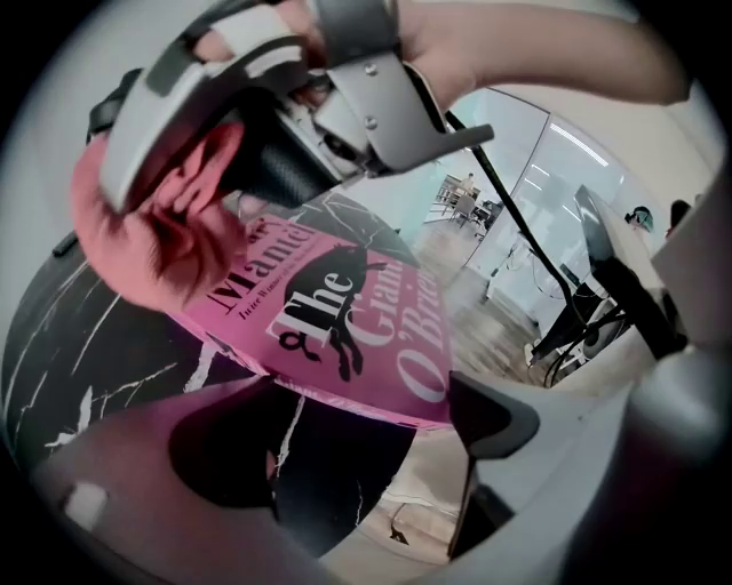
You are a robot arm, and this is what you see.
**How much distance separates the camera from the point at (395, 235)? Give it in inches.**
13.1 in

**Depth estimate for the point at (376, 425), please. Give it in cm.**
10.4 cm

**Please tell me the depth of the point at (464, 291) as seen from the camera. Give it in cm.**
181.3 cm

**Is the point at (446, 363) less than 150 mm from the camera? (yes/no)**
yes

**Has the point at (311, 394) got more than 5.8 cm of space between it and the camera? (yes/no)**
yes

